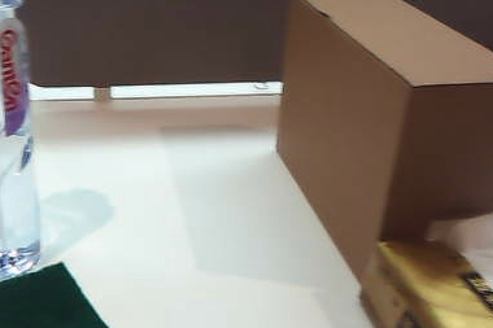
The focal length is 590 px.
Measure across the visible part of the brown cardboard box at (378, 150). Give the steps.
Real size ~ 21.0 cm
Edge pixels: (342, 254), (426, 14)
Size in the image = sqrt((426 - 342)**2 + (254 - 14)**2) = 254 px
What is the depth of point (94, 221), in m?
0.518
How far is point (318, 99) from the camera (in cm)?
51.6
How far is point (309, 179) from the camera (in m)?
0.553
